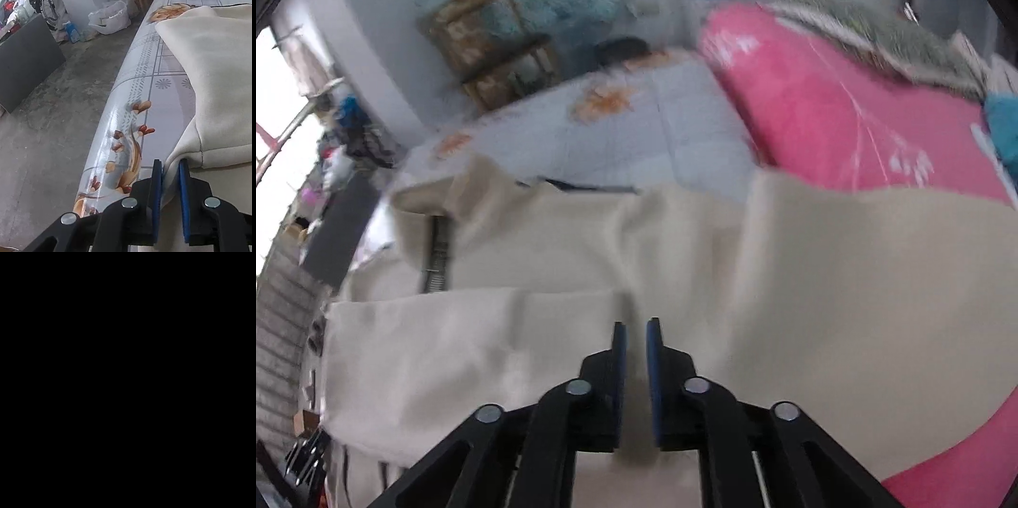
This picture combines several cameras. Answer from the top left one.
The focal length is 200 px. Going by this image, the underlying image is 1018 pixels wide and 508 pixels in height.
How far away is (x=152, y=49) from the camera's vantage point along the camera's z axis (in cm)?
22.4

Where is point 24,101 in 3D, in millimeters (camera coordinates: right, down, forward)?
(-695, -152, 1196)

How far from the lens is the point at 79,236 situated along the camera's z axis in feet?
0.224

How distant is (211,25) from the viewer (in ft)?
0.617

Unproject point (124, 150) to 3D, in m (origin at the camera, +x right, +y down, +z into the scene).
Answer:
(-0.001, 0.019, 0.152)

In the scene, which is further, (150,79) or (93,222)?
(150,79)

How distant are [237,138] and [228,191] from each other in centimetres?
3.4

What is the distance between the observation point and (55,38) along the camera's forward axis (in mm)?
1519

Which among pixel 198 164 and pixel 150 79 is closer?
pixel 198 164

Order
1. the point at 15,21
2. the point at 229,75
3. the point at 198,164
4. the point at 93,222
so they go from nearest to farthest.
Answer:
the point at 93,222, the point at 198,164, the point at 229,75, the point at 15,21

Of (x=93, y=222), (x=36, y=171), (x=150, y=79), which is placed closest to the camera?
(x=93, y=222)

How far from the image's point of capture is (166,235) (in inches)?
4.07

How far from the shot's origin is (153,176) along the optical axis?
0.099 meters

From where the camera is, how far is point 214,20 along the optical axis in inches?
7.54

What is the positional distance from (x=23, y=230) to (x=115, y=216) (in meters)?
0.867

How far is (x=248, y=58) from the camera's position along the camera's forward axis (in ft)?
0.478

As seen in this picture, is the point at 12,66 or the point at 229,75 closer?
the point at 229,75

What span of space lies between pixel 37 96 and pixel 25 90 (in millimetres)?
115

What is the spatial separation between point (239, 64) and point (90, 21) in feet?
4.584

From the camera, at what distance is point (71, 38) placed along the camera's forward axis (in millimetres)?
1426

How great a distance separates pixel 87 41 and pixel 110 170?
145.5 centimetres

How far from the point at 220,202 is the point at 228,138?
5.2 cm

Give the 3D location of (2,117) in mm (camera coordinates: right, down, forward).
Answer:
(-892, -49, 1198)
